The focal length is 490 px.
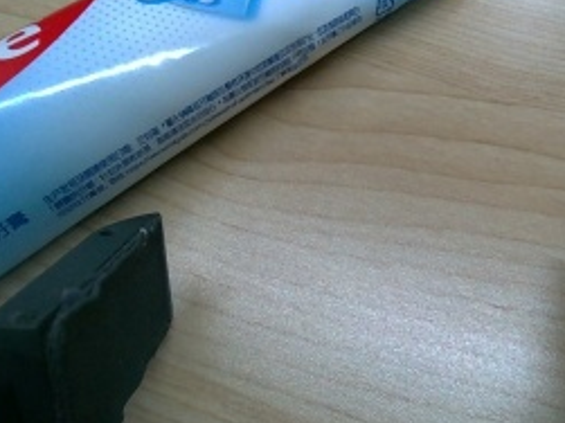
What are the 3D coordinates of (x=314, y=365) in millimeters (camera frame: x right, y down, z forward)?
(7, 31, 98)

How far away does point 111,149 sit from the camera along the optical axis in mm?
103

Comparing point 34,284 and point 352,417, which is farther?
point 352,417

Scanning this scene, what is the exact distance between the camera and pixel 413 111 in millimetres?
123

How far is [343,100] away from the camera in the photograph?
0.416 ft

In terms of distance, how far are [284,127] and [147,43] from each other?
3.7 centimetres

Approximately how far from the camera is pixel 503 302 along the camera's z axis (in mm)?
99

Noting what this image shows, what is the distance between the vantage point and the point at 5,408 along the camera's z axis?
0.193 ft

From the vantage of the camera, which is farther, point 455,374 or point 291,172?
point 291,172

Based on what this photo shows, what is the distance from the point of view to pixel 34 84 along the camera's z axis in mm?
98

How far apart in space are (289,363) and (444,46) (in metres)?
0.094

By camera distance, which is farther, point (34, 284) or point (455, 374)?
point (455, 374)

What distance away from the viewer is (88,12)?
0.354 feet

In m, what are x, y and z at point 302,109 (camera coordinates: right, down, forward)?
(0.006, -0.027, 0.127)

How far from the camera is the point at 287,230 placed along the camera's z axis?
112 mm

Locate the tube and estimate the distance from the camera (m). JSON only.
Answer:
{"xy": [91, 84], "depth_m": 0.100}

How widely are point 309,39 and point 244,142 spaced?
0.030 metres

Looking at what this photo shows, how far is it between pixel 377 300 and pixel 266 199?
3.5 centimetres
